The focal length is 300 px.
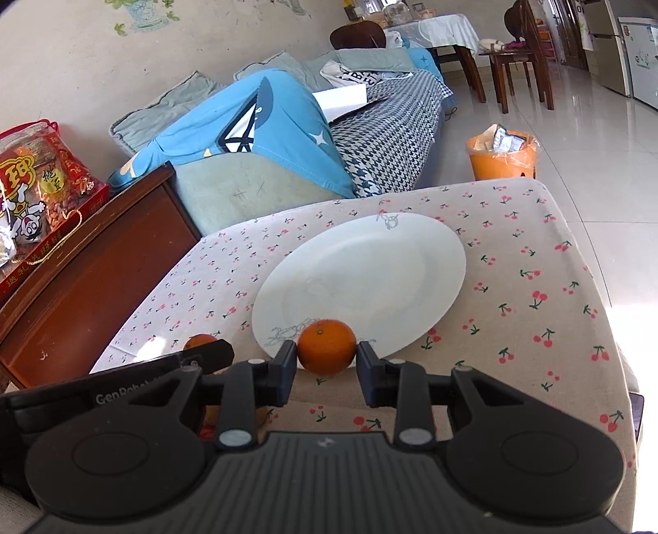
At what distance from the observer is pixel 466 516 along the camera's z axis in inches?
1.31

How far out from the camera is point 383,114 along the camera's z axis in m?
0.75

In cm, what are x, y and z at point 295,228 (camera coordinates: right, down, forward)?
(-4.3, -6.9, 44.2)

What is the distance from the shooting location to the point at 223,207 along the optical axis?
0.53m

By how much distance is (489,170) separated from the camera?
632mm

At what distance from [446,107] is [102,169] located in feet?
5.74

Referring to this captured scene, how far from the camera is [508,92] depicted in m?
1.90

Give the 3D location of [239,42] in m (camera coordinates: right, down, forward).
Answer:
(-0.405, -1.118, 1.104)

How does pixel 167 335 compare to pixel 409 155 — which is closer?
pixel 167 335

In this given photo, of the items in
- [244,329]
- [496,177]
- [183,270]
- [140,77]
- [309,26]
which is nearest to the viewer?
[244,329]

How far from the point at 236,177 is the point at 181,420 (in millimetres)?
468

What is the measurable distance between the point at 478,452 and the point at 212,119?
49.6 centimetres

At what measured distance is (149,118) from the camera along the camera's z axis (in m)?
0.68

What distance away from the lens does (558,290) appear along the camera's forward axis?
18.2 centimetres

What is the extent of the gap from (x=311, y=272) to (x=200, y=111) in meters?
0.33

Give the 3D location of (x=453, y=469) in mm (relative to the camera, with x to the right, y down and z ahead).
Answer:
(24, 36, 44)

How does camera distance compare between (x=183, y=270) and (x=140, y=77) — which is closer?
(x=183, y=270)

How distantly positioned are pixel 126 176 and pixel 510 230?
28.98 inches

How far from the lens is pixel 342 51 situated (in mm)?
1463

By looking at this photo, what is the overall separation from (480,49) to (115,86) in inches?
85.34

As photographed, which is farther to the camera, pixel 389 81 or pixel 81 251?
pixel 389 81

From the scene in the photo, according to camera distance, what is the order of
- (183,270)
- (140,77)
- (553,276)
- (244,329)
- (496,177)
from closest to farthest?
(553,276) → (244,329) → (183,270) → (496,177) → (140,77)

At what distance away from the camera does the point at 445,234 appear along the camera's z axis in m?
0.27
